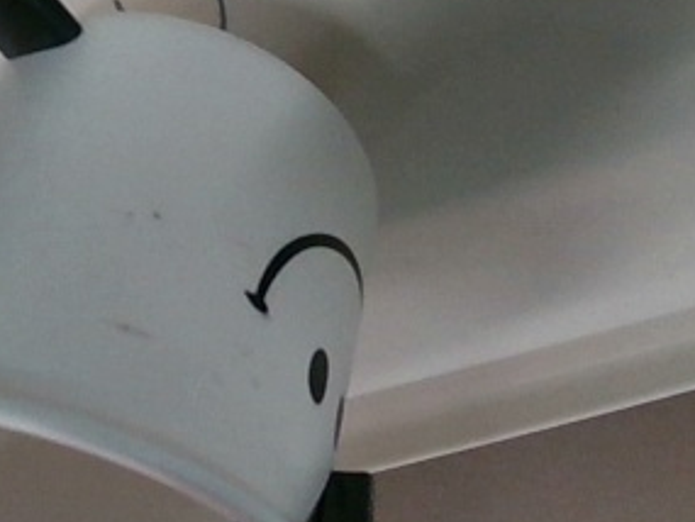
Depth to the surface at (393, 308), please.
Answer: Around 246 millimetres
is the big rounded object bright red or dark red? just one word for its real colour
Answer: white
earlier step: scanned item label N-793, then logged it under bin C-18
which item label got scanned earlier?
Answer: it was N-793
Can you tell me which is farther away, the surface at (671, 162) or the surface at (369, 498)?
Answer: The surface at (671, 162)
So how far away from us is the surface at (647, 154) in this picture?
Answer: Around 224 millimetres
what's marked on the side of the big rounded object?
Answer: it has a black curved line with a little tick at its end, and a black oval dot near it.
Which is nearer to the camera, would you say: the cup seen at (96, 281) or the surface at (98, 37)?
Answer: The cup seen at (96, 281)
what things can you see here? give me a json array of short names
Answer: ["white cup", "black gripper parts", "pale surface with a raised edge", "brownish surface"]
